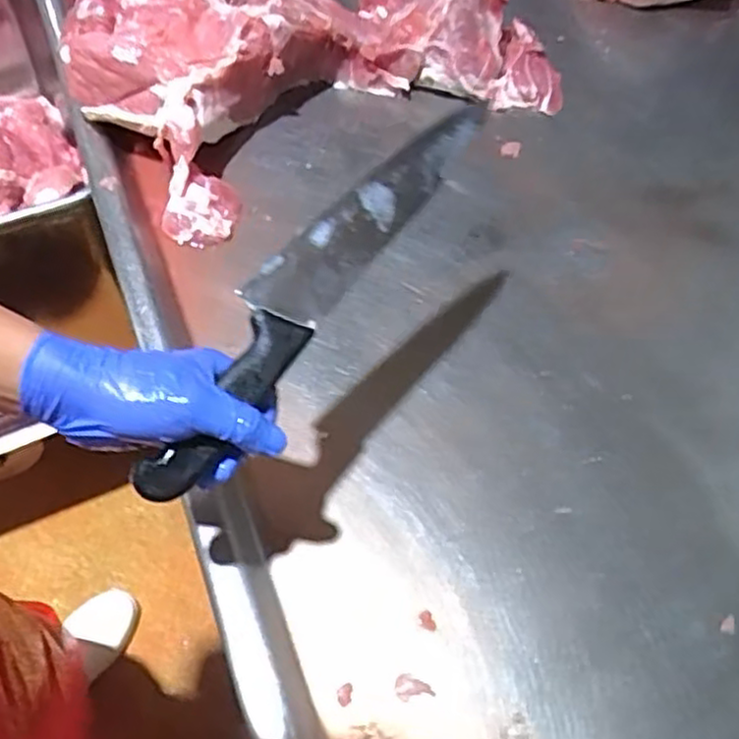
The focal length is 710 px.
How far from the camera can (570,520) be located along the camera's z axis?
0.564 metres

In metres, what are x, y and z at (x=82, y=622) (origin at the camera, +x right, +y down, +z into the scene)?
(-0.475, 0.418, 1.177)

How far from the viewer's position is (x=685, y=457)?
608mm

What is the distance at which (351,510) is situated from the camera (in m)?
0.555

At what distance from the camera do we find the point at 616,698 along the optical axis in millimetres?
498

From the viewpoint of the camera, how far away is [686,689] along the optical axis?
0.505 metres

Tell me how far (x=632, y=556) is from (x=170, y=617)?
0.937 meters

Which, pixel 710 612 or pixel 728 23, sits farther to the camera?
pixel 728 23

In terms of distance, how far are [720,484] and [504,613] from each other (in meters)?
0.227

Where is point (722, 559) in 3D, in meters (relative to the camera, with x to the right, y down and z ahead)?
(0.277, 0.149, 0.559)

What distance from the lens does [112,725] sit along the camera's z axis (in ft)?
3.731

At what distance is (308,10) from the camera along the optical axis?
79.0 cm

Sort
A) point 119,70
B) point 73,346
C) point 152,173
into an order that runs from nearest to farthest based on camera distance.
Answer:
point 73,346 < point 119,70 < point 152,173

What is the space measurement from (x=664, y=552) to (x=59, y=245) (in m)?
0.764

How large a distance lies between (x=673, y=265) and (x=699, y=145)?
22.7 cm

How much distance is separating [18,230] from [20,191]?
0.985 feet

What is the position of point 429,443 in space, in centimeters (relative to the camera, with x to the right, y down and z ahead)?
(5.1, 6.2, 59.6)

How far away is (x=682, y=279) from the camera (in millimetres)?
707

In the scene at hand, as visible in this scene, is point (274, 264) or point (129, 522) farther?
point (129, 522)

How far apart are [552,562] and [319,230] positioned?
305mm

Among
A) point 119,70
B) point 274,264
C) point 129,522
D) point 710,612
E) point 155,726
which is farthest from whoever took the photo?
point 129,522

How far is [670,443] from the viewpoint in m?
0.614

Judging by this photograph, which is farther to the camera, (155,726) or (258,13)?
(155,726)
